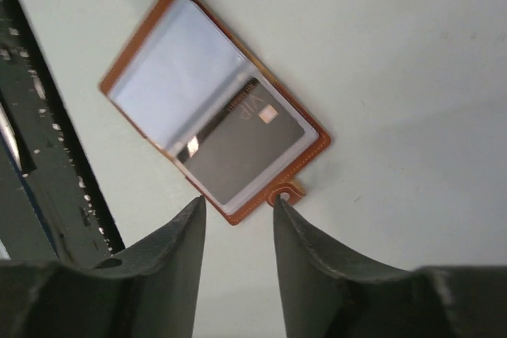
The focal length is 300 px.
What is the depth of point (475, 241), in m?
0.218
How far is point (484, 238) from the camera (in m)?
0.216
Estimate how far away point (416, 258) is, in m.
0.230
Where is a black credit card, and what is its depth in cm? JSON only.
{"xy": [253, 130], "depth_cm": 21.7}
